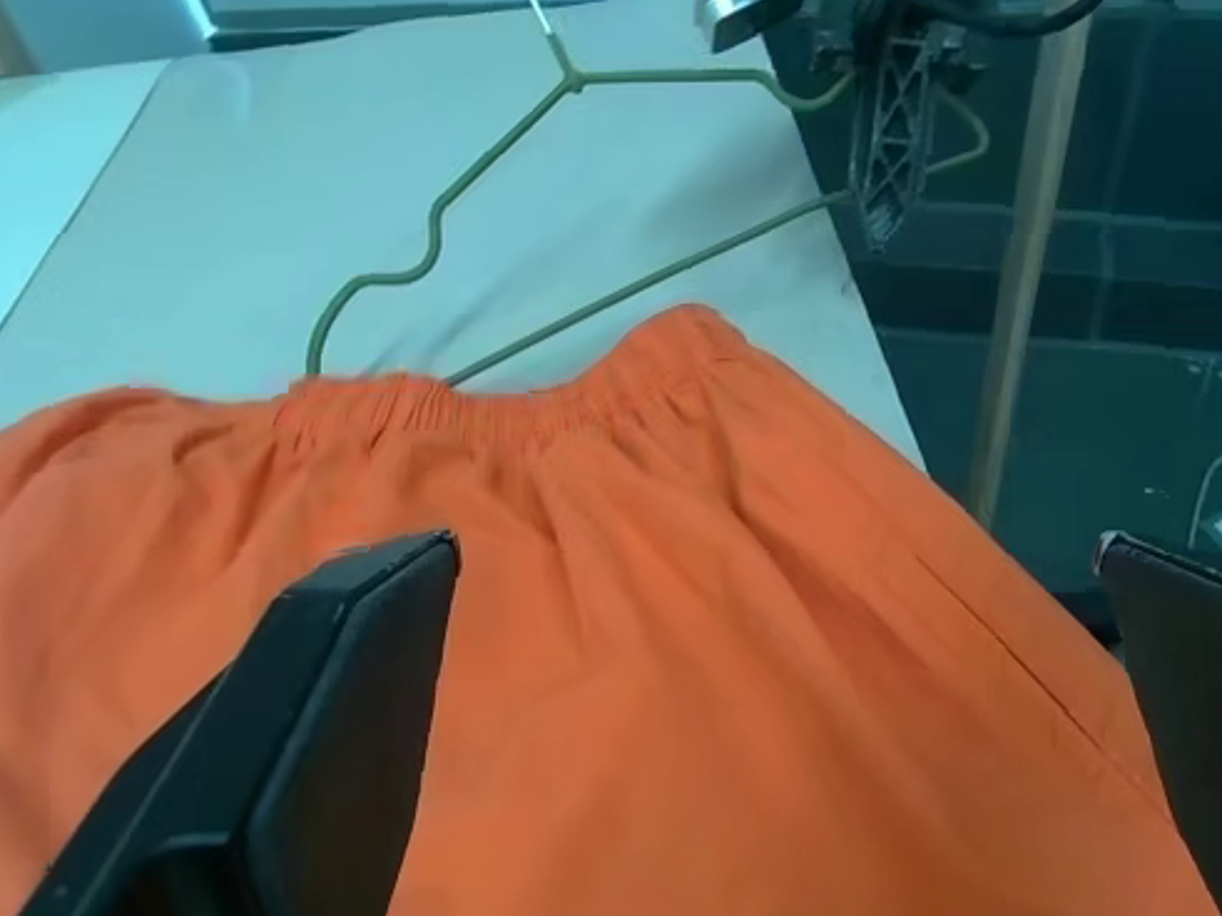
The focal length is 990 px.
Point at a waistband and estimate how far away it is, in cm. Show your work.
Pixel: (683, 339)
Edge pixels: (292, 435), (749, 346)
Apparent span = sqrt((749 - 292)^2 + (435 - 346)^2) = 466 px
Real span: about 16.4 cm
Distance from the camera = focal length * real span / apparent span = 990 * 16.4 / 466 = 34.8 cm
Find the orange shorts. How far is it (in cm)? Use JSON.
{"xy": [790, 775], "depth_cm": 24.2}
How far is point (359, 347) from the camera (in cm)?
41.2
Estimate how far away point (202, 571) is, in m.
0.305
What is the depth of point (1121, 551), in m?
0.101
